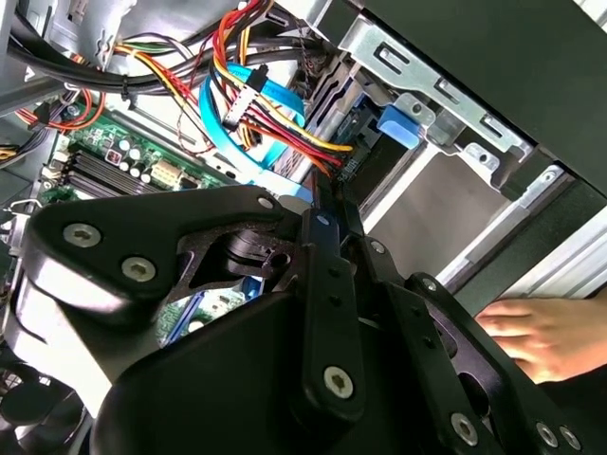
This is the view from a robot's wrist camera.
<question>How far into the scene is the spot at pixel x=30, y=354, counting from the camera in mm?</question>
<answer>79 mm.</answer>
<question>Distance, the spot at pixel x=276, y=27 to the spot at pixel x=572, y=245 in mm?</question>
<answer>346 mm.</answer>
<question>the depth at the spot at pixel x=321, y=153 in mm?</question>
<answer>150 mm.</answer>
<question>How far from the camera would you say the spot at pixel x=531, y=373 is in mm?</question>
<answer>371 mm.</answer>
